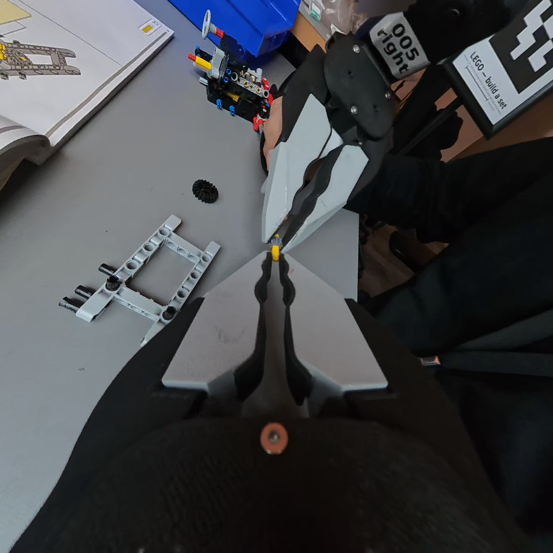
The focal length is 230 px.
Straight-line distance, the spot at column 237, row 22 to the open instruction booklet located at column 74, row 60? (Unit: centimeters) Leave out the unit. 24.3
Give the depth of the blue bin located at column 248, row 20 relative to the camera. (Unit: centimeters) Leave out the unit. 30.7
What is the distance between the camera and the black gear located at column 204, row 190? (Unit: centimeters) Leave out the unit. 19.2
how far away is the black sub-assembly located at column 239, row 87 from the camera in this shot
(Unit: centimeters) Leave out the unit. 27.5
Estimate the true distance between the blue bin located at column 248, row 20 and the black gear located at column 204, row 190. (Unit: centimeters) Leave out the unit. 29.2
